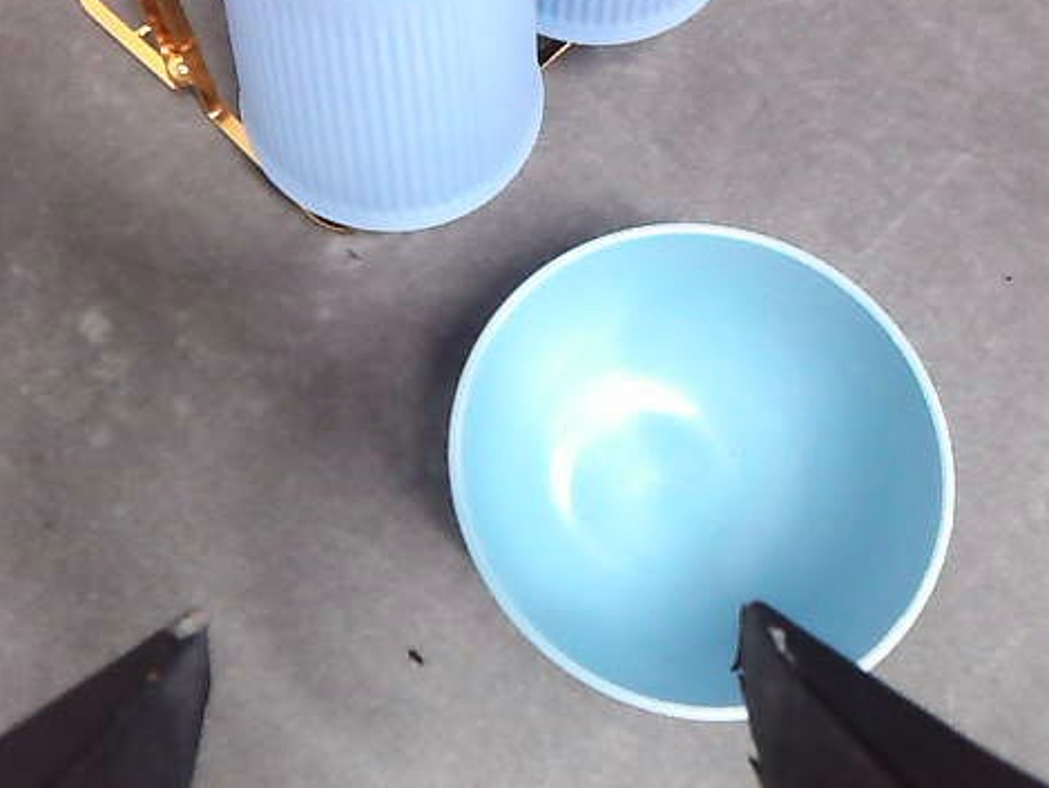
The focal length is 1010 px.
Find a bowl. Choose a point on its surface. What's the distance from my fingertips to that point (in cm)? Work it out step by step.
Where the fingertips would meet: at (484, 640), depth ≈ 12.3 cm
Bowl: at (708, 465), depth ≈ 30.1 cm
Ahead = object depth − fingertip depth = 30.1 − 12.3 = 17.8 cm
Right of the fingertips ≈ 6.8 cm
Down from the fingertips ≈ -0.9 cm
Straight-line distance = √(ahead² + right² + down²) = √(17.8² + 6.8² + (-0.9)²) = 19.1 cm
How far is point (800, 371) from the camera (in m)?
0.284
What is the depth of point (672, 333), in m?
0.294
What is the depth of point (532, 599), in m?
0.252
